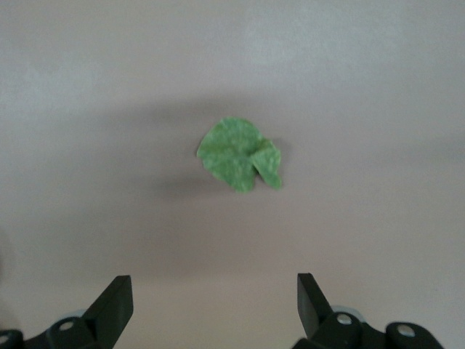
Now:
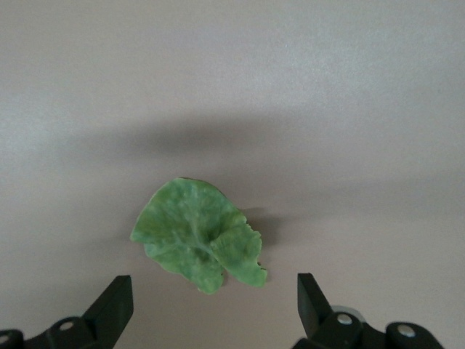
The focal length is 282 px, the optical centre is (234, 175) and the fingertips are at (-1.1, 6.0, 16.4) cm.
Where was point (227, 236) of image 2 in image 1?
[260, 153]
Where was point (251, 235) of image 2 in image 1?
[275, 153]
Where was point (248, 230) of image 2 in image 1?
[273, 150]
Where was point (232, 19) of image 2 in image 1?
[270, 15]
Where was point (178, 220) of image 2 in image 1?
[227, 143]
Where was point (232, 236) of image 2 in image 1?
[262, 153]
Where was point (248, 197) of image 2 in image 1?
[273, 131]
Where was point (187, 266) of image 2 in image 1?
[230, 175]
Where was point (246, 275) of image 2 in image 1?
[270, 180]
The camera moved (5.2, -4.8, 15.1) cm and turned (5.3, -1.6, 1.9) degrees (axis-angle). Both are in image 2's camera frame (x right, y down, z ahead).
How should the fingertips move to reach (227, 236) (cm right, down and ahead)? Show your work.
Match in image 1: (260, 153)
Lens distortion: small
Corrected for the turn = (260, 153) rotated by (-5.3, 1.6, -1.9) degrees = (268, 178)
Disparity in y = 178 - 236 = -58 px
Pixels from centre = 178 - 175 = 3 px
Depth = (focal length * move down - pixels from centre * move ahead) / disparity = (282 * (-4.8) - 3 * 15.1) / (-58) = (-1353.6 - 45.3) / (-58) = -1398.9 / (-58) = 24.1 cm
Right of the camera = (x - centre x) * depth / focal length = (227 - 234) * 24.1 / 282 = -0.6 cm
Down from the camera = (y - centre y) * depth / focal length = (236 - 175) * 24.1 / 282 = 5.2 cm
From the fingertips = (right, down, depth) - fingertips = (-0.6, 5.2, 24.1) - (-1.1, 6.0, 16.4) = (0.5, -0.8, 7.7) cm
If I closed now, would that point be between the fingertips? no
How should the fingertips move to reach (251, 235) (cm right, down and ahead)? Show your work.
Match in image 1: (275, 153)
Lens distortion: small
Corrected for the turn = (275, 153) rotated by (-5.3, 1.6, -1.9) degrees = (283, 178)
Disparity in y = 178 - 235 = -57 px
Pixels from centre = 178 - 175 = 3 px
Depth = (focal length * move down - pixels from centre * move ahead) / disparity = (282 * (-4.8) - 3 * 15.1) / (-57) = (-1353.6 - 45.3) / (-57) = -1398.9 / (-57) = 24.5 cm
Right of the camera = (x - centre x) * depth / focal length = (251 - 234) * 24.5 / 282 = 1.5 cm
Down from the camera = (y - centre y) * depth / focal length = (235 - 175) * 24.5 / 282 = 5.2 cm
From the fingertips = (right, down, depth) - fingertips = (1.5, 5.2, 24.5) - (-1.1, 6.0, 16.4) = (2.6, -0.8, 8.1) cm
If I closed now, would that point be between the fingertips? no
